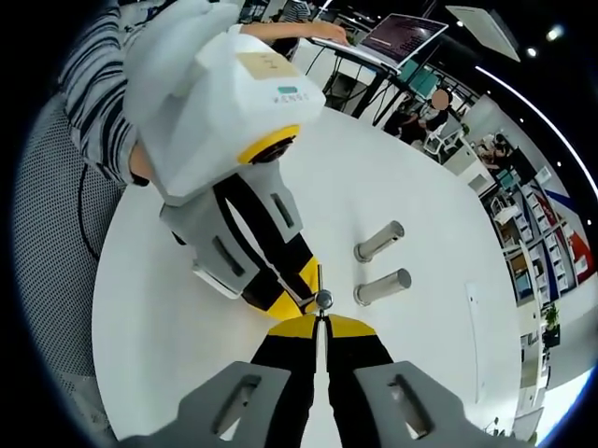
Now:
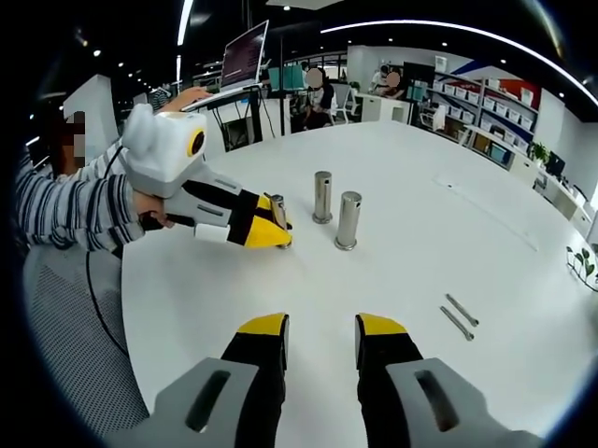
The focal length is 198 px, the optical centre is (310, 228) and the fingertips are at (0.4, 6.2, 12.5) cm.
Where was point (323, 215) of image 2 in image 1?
[366, 255]
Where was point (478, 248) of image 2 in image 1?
[443, 373]
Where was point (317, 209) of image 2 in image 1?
[365, 246]
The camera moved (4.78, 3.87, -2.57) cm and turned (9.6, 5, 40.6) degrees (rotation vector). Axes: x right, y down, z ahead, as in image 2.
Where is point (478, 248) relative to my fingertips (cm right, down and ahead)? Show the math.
Same point in image 1: (443, 373)
Lens distortion: too large to triangulate
Depth ≈ 20.9 cm
Right of the camera ≈ 24.5 cm
Down from the camera ≈ 3.0 cm
Offset = (right, down, depth) - fingertips = (24.5, 3.0, 20.9) - (0.4, 6.2, 12.5) = (24.1, -3.2, 8.4) cm
Between the fingers? no
